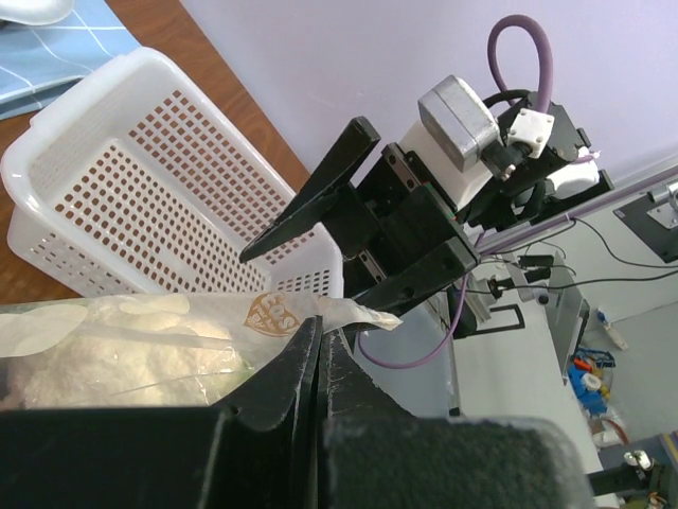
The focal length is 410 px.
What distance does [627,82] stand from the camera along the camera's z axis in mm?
738

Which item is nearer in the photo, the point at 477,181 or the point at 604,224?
the point at 477,181

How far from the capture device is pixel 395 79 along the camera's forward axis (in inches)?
31.83

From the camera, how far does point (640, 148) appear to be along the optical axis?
0.805 metres

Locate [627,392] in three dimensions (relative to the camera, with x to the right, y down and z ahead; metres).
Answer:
(1.699, 0.813, 2.462)

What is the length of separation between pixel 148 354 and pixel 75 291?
21.2 centimetres

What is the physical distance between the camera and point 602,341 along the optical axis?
2.714 m

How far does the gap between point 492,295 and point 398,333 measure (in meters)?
0.858

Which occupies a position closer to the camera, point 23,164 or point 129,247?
point 23,164

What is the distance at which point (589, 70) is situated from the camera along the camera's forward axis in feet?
2.413

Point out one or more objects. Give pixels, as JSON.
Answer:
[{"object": "small brown crest", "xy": [270, 313]}]

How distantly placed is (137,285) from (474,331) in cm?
215.0

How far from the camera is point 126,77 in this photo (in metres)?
0.374

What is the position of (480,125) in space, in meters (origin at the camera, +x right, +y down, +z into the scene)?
(0.070, -0.069, 0.214)

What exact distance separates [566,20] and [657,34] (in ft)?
0.499

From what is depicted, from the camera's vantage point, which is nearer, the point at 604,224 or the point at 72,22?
the point at 72,22

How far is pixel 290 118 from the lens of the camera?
88.2 centimetres

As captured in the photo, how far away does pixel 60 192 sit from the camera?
377mm
